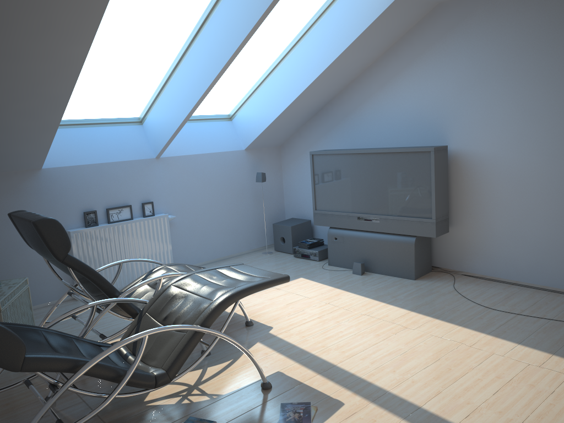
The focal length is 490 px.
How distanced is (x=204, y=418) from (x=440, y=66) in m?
4.23

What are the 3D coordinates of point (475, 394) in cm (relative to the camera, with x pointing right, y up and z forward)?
(121, -114, 306)

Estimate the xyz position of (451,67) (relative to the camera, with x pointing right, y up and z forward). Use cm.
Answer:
(180, 152, 516)

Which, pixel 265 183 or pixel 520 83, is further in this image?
pixel 265 183

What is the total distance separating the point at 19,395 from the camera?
11.3ft

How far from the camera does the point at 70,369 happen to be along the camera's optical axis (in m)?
2.49

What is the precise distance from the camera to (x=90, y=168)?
5575 mm

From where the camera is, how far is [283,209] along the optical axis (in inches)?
297

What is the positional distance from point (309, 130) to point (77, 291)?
13.6ft

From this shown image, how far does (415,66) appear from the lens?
18.0ft

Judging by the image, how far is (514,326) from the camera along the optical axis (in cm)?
401

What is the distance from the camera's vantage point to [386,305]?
15.4ft

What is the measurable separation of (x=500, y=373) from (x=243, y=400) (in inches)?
68.1

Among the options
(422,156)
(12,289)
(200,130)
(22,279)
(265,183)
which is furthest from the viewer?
(265,183)

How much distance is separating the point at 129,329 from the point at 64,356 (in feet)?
2.94

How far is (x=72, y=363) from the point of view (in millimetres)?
2490

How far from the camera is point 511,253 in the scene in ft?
16.4

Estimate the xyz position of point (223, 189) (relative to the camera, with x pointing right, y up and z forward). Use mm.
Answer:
(-809, 310, 6797)

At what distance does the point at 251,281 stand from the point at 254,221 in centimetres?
379

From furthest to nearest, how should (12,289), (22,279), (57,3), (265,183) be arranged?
1. (265,183)
2. (22,279)
3. (12,289)
4. (57,3)

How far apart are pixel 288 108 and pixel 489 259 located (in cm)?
298

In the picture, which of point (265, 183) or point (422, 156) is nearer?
point (422, 156)

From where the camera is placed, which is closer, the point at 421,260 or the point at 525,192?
the point at 525,192
